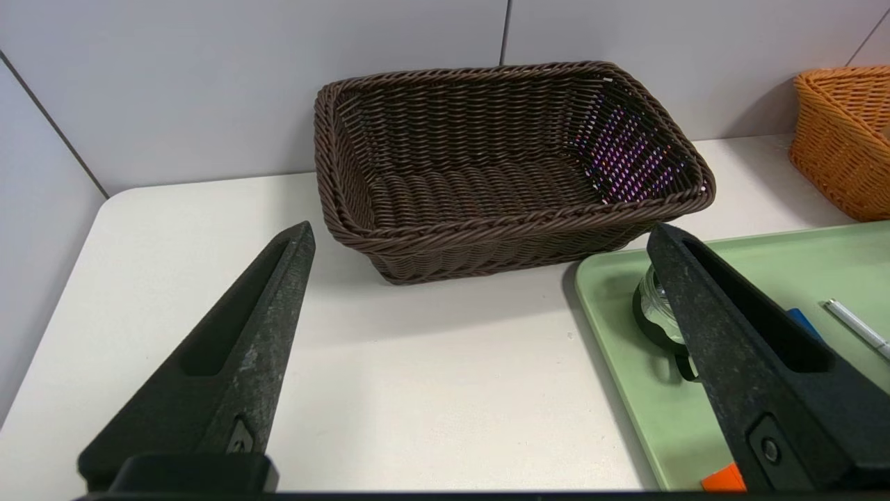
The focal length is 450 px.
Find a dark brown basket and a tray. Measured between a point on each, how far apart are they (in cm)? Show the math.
Dark brown basket: at (505, 168), depth ≈ 47.4 cm
Tray: at (808, 266), depth ≈ 41.0 cm
Gap in the image plane ≈ 29.0 cm
Depth gap = 47.4 − 41.0 = 6.4 cm
Total distance = √(gap in the image plane² + depth gap²) = √(29.0² + 6.4²) = 29.7 cm
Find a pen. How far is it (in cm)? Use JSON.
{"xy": [832, 305], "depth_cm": 37.7}
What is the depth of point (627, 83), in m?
0.419
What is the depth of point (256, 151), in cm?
44.7
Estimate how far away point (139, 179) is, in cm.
44.8
